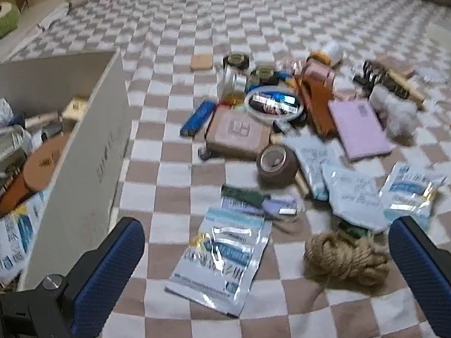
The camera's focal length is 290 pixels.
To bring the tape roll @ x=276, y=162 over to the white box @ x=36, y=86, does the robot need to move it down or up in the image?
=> Up.
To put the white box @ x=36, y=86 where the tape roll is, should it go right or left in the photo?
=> Right.
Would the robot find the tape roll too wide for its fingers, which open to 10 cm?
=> No.
